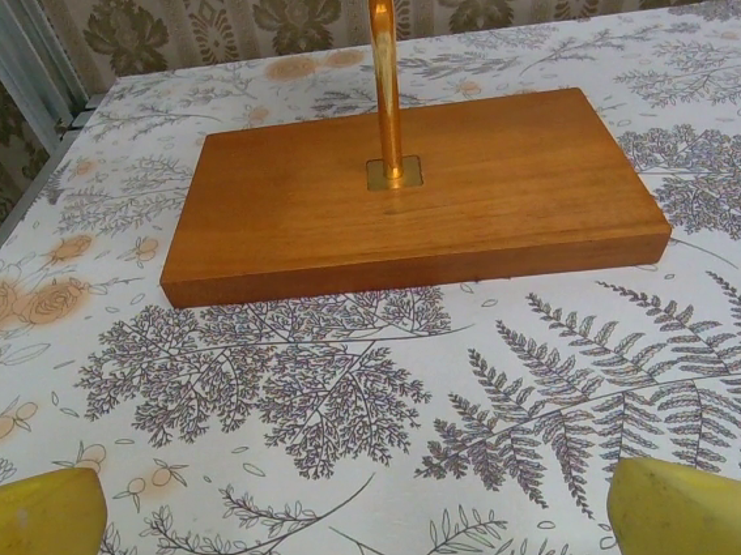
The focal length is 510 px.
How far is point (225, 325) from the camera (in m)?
0.221
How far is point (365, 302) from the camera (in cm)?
21.9
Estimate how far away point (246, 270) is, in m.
0.217
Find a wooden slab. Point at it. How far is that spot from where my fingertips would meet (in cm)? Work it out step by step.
Where the fingertips would meet: pixel (355, 489), depth ≈ 9.4 cm
Wooden slab: pixel (531, 191), depth ≈ 22.5 cm
Ahead = object depth − fingertip depth = 22.5 − 9.4 = 13.1 cm
Right of the fingertips ≈ 8.1 cm
Down from the fingertips ≈ -8.4 cm
Distance = √(ahead² + right² + down²) = √(13.1² + 8.1² + (-8.4)²) = 17.5 cm
